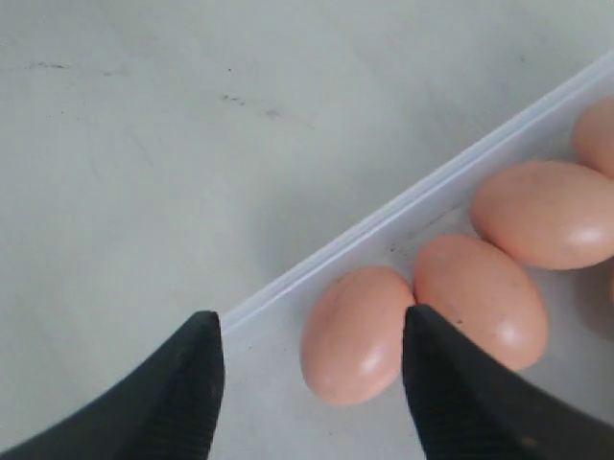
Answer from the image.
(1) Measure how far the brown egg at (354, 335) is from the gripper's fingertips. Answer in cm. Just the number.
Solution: 6
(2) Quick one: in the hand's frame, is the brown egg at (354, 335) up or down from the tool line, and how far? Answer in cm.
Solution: down 3
